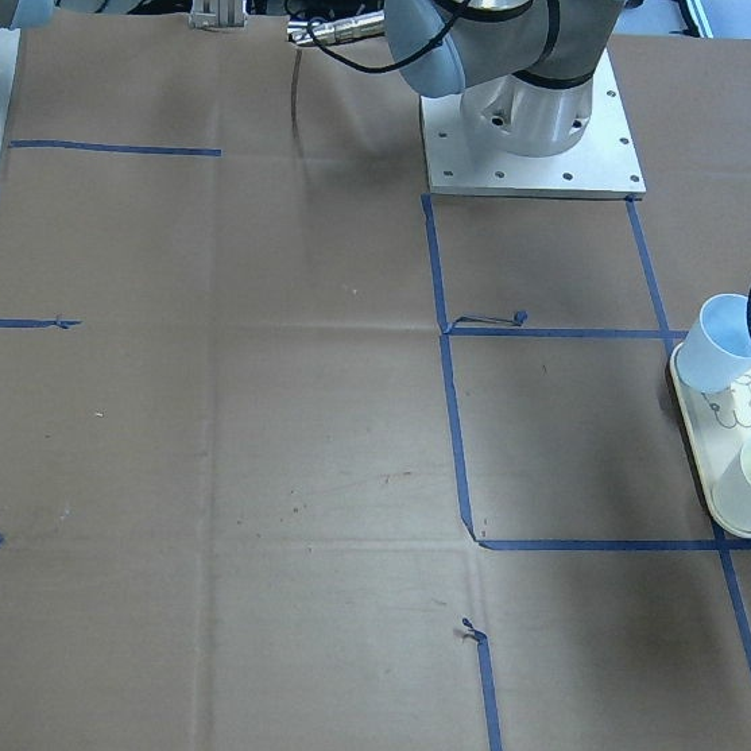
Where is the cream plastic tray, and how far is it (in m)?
(719, 424), 0.943 m
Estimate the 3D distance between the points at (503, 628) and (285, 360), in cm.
33.4
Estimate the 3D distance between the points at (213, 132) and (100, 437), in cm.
41.6
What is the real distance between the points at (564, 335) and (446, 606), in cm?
33.0
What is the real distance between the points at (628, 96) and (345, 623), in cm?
76.5
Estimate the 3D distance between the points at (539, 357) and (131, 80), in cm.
59.6
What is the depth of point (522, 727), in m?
0.786
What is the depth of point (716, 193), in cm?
109.8
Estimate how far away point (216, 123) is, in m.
1.111
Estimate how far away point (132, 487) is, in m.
0.874
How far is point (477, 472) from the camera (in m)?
0.903
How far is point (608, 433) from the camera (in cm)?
93.7
